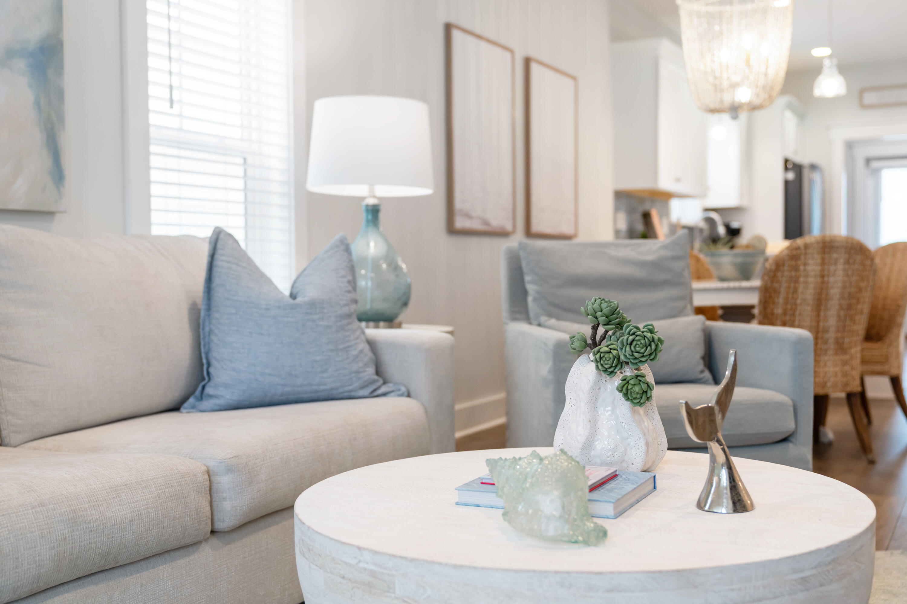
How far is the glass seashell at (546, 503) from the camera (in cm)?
165.5
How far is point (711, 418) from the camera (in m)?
1.724
